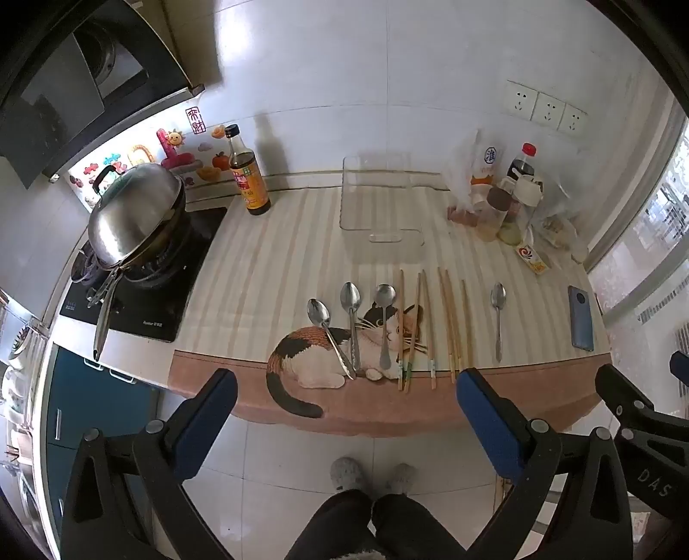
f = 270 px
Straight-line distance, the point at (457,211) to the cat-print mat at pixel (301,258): 35 cm.
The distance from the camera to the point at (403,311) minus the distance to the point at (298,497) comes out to -42 cm.
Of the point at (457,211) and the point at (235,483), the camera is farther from the point at (235,483).
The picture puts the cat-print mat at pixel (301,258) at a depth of 52 cm.
